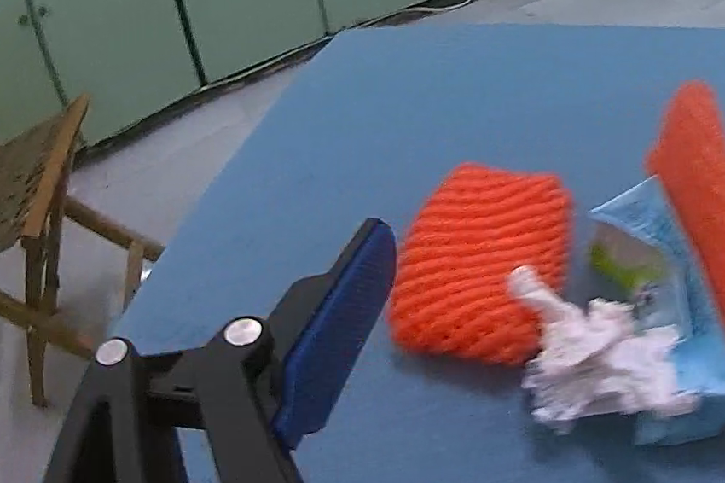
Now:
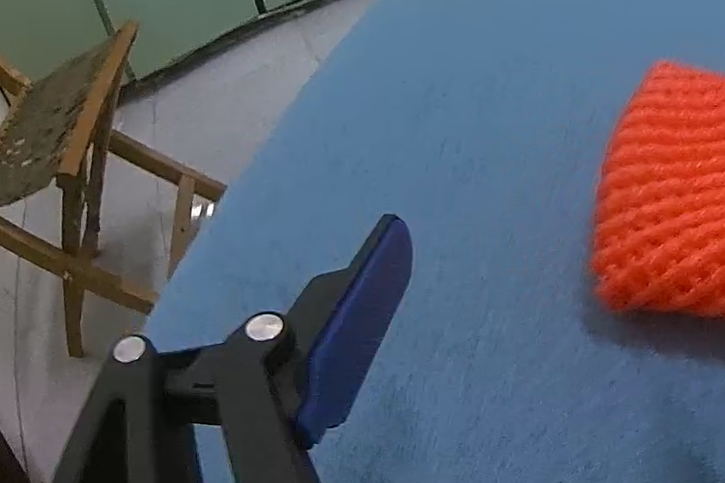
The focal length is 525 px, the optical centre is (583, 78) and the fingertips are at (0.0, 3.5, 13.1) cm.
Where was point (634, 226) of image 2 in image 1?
[415, 291]
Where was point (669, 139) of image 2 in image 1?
[452, 226]
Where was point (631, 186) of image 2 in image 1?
[416, 262]
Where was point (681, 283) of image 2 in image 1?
[443, 333]
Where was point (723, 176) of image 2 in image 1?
[490, 255]
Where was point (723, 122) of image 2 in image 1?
[500, 213]
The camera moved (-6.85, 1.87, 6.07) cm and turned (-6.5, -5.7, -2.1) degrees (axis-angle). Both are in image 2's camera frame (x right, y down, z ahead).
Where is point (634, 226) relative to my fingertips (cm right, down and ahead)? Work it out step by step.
Same point in image 1: (415, 291)
Lens distortion: too large to triangulate
Estimated depth ~ 15.5 cm
Right of the camera ~ 1.6 cm
Down from the camera ~ 4.5 cm
From the fingertips = (right, down, depth) - fingertips = (1.6, 4.5, 15.5) - (0.0, 3.5, 13.1) = (1.6, 1.0, 2.4) cm
Between the fingers? no
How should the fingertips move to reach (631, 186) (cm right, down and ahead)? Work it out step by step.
Same point in image 1: (416, 262)
Lens distortion: too large to triangulate
Estimated depth ~ 16.4 cm
Right of the camera = (x - centre x) * depth / focal length = (631 - 583) * 16.4 / 525 = 1.5 cm
Down from the camera = (y - centre y) * depth / focal length = (186 - 78) * 16.4 / 525 = 3.4 cm
From the fingertips = (right, down, depth) - fingertips = (1.5, 3.4, 16.4) - (0.0, 3.5, 13.1) = (1.5, -0.1, 3.3) cm
Between the fingers? no
